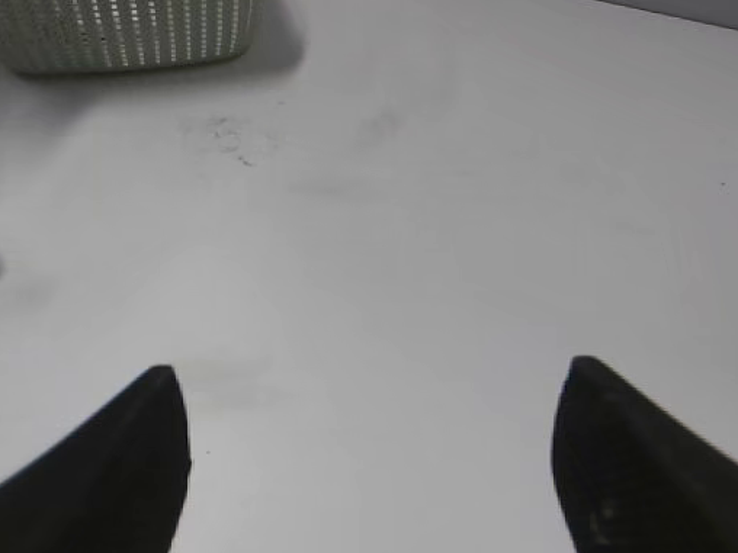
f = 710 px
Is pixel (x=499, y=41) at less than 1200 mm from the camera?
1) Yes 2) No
1

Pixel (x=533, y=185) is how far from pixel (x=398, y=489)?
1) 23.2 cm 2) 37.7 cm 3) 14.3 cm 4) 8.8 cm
1

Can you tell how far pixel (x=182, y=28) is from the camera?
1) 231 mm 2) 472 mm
2

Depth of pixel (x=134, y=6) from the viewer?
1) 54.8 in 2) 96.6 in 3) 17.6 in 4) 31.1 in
3

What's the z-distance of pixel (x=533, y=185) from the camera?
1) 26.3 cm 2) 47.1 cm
2

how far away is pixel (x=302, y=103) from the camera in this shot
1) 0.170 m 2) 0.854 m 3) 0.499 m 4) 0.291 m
3

